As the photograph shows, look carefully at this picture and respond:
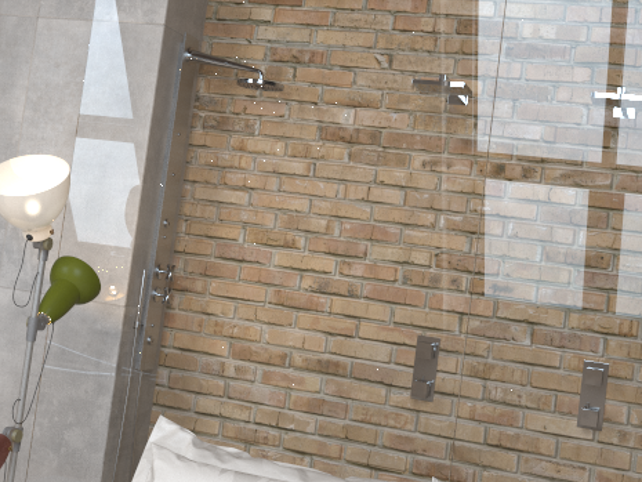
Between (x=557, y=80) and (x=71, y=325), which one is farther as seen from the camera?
(x=71, y=325)

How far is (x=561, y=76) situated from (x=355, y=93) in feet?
2.08

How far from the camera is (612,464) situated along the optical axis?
3.67m

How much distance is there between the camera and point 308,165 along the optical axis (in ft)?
13.0

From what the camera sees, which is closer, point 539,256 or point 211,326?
point 539,256

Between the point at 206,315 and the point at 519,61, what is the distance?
1.28 meters

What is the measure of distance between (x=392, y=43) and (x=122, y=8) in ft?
3.17

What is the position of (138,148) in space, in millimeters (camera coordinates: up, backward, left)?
(314, -4122, 619)

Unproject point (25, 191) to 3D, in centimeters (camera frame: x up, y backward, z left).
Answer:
(15, -377, 93)

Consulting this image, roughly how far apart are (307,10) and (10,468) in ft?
5.72

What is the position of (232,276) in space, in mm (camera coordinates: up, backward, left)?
(-117, -4008, 289)

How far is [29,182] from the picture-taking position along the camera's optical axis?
3776 millimetres

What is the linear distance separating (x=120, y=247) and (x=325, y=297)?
0.73 metres

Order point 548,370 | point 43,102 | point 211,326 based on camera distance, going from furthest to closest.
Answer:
point 43,102, point 211,326, point 548,370

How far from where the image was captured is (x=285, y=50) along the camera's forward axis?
13.2ft

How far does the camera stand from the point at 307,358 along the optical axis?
3925 millimetres

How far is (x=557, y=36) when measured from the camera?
379 cm

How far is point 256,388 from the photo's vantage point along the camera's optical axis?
396 centimetres

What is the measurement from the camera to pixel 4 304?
492 centimetres

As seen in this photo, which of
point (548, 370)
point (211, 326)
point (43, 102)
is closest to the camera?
point (548, 370)

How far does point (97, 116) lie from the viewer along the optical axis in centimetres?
417

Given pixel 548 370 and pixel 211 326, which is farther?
pixel 211 326

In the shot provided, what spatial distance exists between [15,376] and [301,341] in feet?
4.99
